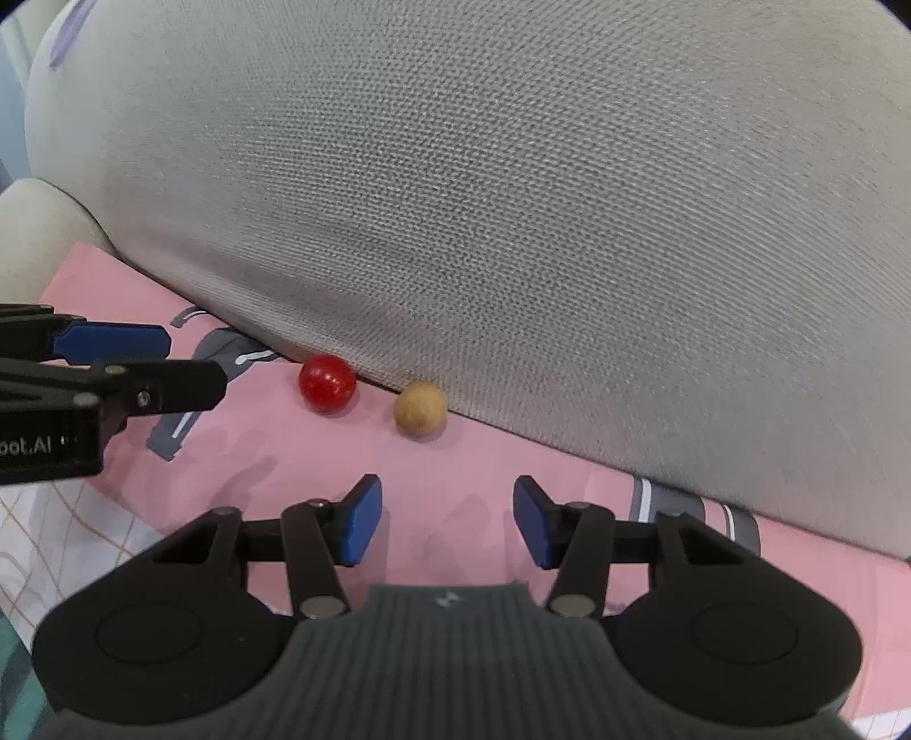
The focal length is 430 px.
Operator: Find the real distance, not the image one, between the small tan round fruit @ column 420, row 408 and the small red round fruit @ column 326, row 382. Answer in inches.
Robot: Going straight from the small tan round fruit @ column 420, row 408 to the small red round fruit @ column 326, row 382 covers 1.9 inches.
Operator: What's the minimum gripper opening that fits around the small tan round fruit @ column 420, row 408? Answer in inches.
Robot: The width across the small tan round fruit @ column 420, row 408 works out to 1.0 inches.
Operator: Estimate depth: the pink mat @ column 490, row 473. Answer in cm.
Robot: The z-distance from the camera to the pink mat @ column 490, row 473 is 19.8 centimetres.
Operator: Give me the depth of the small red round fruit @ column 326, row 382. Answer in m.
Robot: Measured from the camera, the small red round fruit @ column 326, row 382 is 0.198 metres away.
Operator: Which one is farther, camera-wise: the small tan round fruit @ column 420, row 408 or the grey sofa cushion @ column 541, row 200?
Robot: Looking at the small tan round fruit @ column 420, row 408 and the grey sofa cushion @ column 541, row 200, the one further back is the small tan round fruit.
